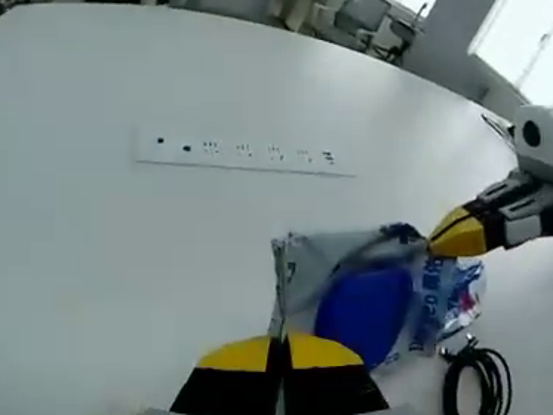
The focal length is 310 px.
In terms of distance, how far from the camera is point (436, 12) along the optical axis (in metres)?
2.256

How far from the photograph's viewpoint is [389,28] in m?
2.490

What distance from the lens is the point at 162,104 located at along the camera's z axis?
0.391 m

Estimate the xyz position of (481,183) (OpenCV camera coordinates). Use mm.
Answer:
(470, -52, 608)

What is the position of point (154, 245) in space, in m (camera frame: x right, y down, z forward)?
(-0.107, 0.034, 0.259)

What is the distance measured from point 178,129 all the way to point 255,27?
546 millimetres

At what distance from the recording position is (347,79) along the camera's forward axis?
2.278 feet

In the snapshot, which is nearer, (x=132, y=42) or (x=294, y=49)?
(x=132, y=42)

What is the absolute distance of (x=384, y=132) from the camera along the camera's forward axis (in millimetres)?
564

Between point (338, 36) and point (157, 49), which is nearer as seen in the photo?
point (157, 49)

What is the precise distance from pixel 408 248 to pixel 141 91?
0.393 m

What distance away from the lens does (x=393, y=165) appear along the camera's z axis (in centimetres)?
49.3

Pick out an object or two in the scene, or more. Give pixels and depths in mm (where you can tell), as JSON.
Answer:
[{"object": "white table", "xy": [18, 215], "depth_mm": 218}, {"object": "coiled black cable", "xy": [475, 375]}, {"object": "white power strip", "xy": [245, 153], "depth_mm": 380}]

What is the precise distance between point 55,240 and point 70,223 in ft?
0.076

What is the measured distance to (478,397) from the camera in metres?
0.250

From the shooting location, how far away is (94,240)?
0.238 metres

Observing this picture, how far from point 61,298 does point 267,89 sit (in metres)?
0.448

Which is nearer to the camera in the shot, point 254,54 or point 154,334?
point 154,334
